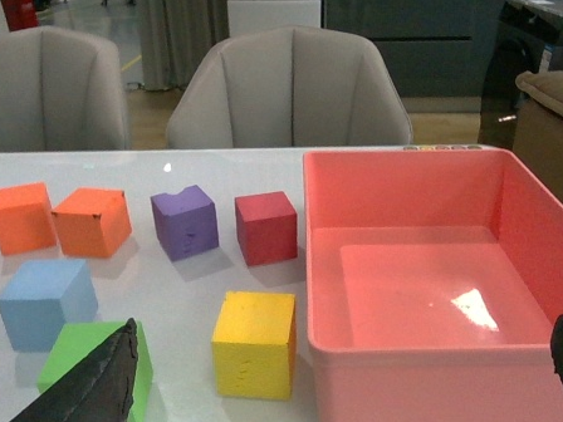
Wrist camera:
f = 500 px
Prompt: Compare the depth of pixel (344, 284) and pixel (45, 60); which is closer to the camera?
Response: Pixel (344, 284).

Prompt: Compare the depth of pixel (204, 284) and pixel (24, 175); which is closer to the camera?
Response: Pixel (204, 284).

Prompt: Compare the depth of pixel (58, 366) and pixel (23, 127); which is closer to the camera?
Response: Pixel (58, 366).

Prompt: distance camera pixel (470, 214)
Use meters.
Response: 0.622 meters.

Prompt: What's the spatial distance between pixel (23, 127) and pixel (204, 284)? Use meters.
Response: 0.797 meters.

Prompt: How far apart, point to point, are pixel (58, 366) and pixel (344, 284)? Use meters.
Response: 0.294 meters.

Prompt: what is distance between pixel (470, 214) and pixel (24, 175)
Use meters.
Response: 0.687 meters.

